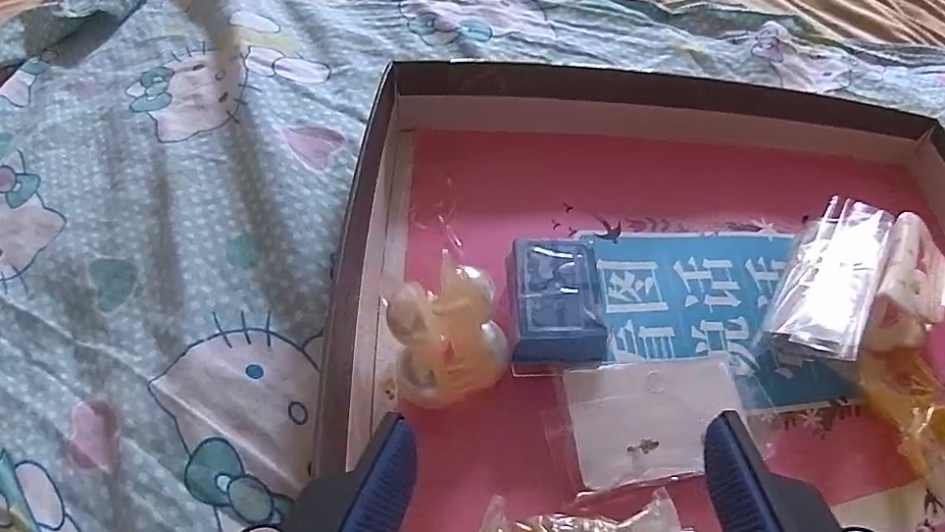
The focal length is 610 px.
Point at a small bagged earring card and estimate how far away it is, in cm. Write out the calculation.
Position in the image: (642, 426)
Endpoints: (645, 361), (665, 477)
Size in the image = sqrt((665 - 645)^2 + (477 - 361)^2) = 118 px
Physical size: about 3.9 cm
Depth = focal length * physical size / size in the image = 610 * 3.9 / 118 = 20.2 cm
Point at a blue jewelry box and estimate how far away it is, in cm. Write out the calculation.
Position in the image: (555, 301)
Endpoints: (513, 304), (599, 300)
Size in the image = sqrt((599 - 513)^2 + (304 - 300)^2) = 86 px
Physical size: about 2.8 cm
Depth = focal length * physical size / size in the image = 610 * 2.8 / 86 = 19.9 cm
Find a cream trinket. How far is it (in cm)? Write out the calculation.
Position in the image: (449, 333)
Endpoints: (392, 336), (493, 321)
Size in the image = sqrt((493 - 392)^2 + (336 - 321)^2) = 102 px
Physical size: about 3.1 cm
Depth = focal length * physical size / size in the image = 610 * 3.1 / 102 = 18.5 cm
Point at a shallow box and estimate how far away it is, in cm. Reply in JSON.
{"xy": [661, 83], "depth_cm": 27.1}
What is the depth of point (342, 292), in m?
0.178
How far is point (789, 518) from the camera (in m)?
0.081
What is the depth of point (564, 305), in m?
0.194
